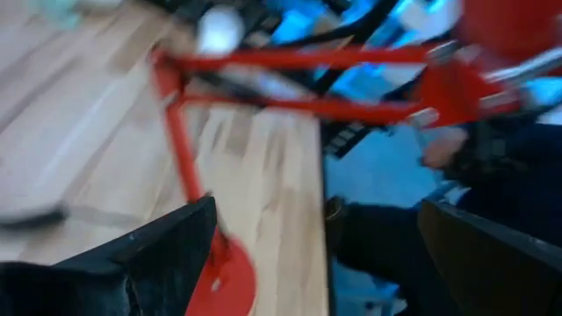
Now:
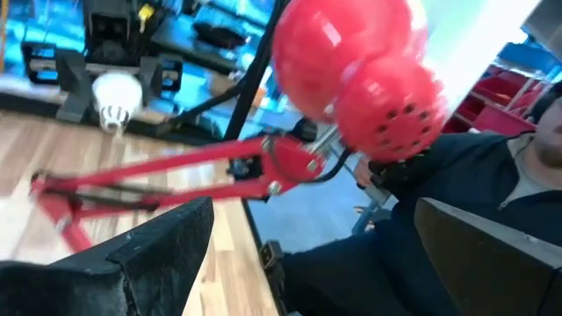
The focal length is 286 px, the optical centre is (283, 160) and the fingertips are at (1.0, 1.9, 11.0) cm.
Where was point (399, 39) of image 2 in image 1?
out of view
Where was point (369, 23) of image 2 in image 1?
out of view
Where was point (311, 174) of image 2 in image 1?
[485, 110]
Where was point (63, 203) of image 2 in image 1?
[174, 78]
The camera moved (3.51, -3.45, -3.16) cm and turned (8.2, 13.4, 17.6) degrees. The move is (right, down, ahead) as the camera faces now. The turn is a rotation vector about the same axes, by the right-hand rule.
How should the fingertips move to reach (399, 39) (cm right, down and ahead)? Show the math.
In image 1: out of view, so can't triangulate
Estimated depth ~ 14.2 cm
Right of the camera = (x - centre x) * depth / focal length = (399 - 283) * 14.2 / 286 = 5.8 cm
Down from the camera = (y - centre y) * depth / focal length = (39 - 160) * 14.2 / 286 = -6.0 cm
From the fingertips = (right, down, depth) - fingertips = (5.8, -6.0, 14.2) - (1.0, 1.9, 11.0) = (4.8, -7.9, 3.2) cm
Between the fingers? no
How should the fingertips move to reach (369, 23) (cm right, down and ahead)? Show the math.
In image 1: out of view, so can't triangulate
Estimated depth ~ 14.5 cm
Right of the camera = (x - centre x) * depth / focal length = (369 - 283) * 14.5 / 286 = 4.4 cm
Down from the camera = (y - centre y) * depth / focal length = (23 - 160) * 14.5 / 286 = -6.9 cm
From the fingertips = (right, down, depth) - fingertips = (4.4, -6.9, 14.5) - (1.0, 1.9, 11.0) = (3.4, -8.8, 3.5) cm
Between the fingers? no
